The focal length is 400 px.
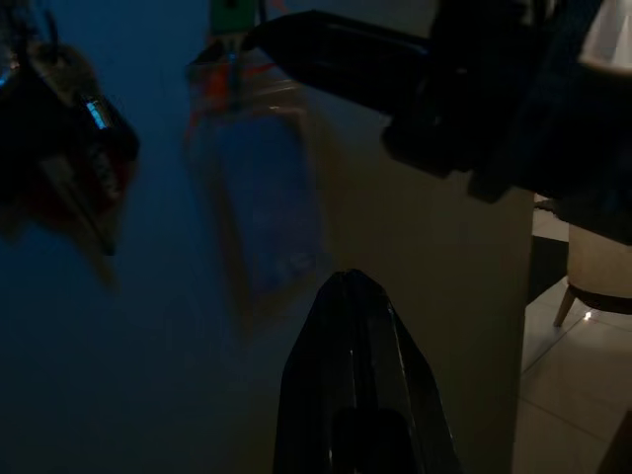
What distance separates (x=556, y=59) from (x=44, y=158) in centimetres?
15.8

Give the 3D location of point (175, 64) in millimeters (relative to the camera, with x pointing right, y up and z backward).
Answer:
(-59, 73, -164)

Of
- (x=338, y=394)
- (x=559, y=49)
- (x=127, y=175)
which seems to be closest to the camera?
(x=338, y=394)

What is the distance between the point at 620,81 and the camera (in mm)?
121

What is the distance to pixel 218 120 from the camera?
18.0 cm

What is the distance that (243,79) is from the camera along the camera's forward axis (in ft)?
0.60

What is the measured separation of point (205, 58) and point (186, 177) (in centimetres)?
5.2

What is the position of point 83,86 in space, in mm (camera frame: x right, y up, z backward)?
(-77, 51, -130)

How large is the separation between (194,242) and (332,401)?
0.430 feet

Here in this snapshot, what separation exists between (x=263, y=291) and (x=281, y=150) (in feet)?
0.25

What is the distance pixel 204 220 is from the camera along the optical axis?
0.18m

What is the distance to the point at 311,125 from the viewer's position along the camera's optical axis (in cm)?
21.2

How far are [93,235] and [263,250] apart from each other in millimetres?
85

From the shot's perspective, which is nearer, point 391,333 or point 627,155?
point 391,333

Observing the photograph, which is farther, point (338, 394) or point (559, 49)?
point (559, 49)

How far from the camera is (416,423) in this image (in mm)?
67

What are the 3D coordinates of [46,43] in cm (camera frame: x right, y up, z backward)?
(-8.5, 6.2, -12.4)

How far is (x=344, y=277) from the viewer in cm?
10.1

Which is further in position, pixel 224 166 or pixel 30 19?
pixel 224 166

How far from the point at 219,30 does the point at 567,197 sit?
0.505 feet

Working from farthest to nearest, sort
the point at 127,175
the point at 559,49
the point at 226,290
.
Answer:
the point at 226,290 → the point at 127,175 → the point at 559,49

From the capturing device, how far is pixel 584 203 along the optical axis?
0.431ft

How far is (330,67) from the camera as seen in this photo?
5.90 inches
